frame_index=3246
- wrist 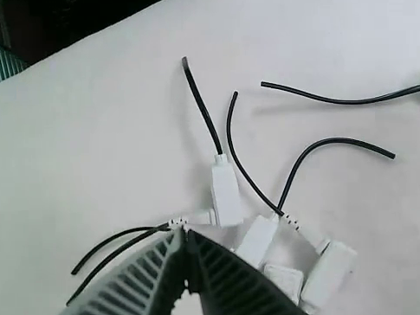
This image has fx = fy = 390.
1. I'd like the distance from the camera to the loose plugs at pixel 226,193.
roughly 29.3 cm
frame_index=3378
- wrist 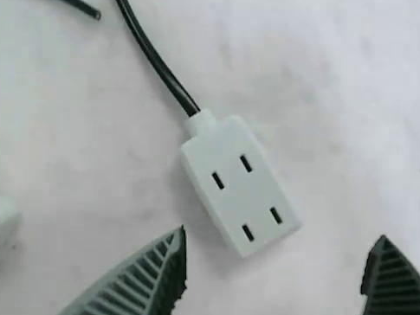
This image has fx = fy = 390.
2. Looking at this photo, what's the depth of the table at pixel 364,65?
roughly 14.8 cm
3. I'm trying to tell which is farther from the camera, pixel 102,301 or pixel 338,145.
pixel 338,145
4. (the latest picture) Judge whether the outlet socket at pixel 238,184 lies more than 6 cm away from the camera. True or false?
true
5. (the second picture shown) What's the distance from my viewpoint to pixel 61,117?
roughly 14.1 cm
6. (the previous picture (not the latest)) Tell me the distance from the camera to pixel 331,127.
roughly 30.6 cm
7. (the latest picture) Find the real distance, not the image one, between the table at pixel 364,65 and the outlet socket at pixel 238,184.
roughly 6.4 cm
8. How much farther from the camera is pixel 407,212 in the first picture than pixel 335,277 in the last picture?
12.8 cm
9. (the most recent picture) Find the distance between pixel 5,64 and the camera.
roughly 13.7 cm
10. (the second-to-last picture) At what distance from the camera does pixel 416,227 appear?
roughly 28.1 cm
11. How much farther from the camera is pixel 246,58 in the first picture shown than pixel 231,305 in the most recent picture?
18.5 cm
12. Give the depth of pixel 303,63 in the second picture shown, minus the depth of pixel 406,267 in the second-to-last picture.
-13.2 cm
